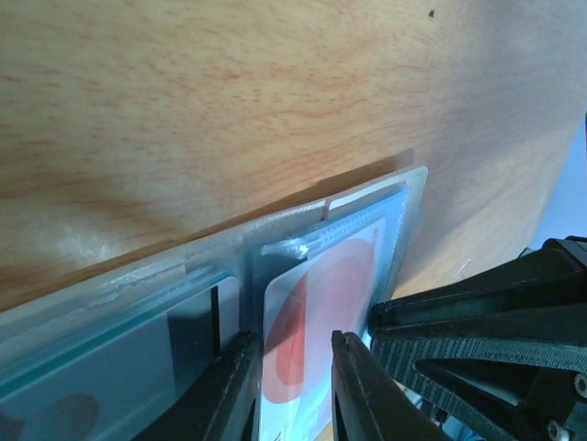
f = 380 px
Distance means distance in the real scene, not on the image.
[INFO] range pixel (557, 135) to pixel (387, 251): 358 mm
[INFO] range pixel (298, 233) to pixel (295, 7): 52 mm
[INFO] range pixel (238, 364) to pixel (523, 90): 244 mm
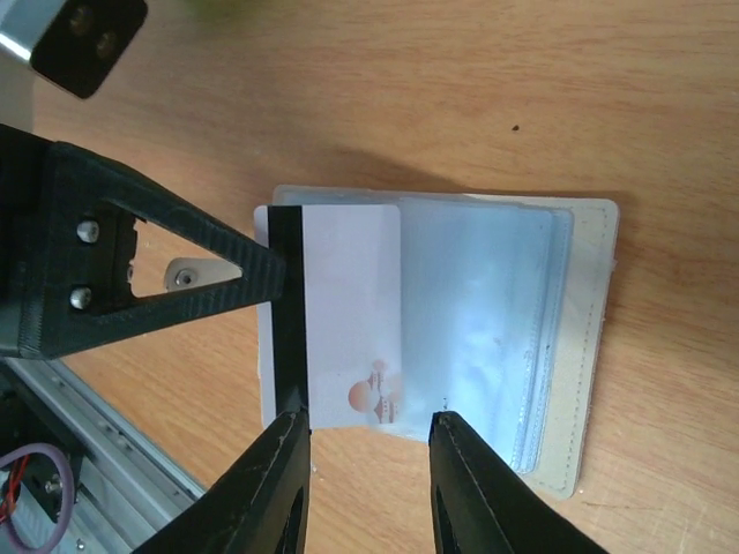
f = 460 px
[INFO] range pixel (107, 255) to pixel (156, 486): 228 mm
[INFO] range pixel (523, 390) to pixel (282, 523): 109 mm
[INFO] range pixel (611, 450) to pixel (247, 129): 227 mm
